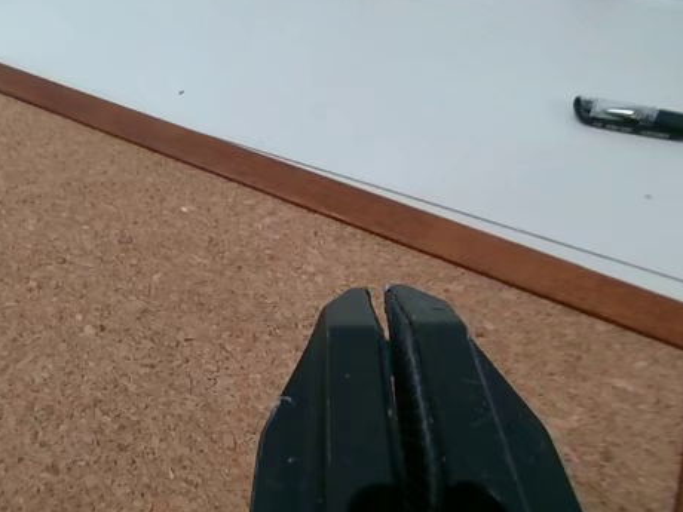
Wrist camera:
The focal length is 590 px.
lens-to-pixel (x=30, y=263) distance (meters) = 0.192
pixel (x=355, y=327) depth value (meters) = 0.080
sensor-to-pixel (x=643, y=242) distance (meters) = 0.220
